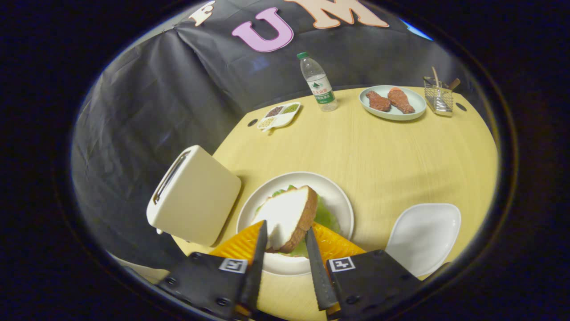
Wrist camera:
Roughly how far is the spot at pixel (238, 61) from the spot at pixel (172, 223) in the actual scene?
834 millimeters
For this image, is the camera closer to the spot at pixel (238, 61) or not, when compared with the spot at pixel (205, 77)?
Yes
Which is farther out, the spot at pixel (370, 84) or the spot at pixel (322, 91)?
The spot at pixel (370, 84)
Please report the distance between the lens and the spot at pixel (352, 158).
282 millimeters
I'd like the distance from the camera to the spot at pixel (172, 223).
187 millimeters
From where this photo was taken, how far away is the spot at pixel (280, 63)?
524 millimeters
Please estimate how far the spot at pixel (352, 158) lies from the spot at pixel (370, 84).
509 millimeters
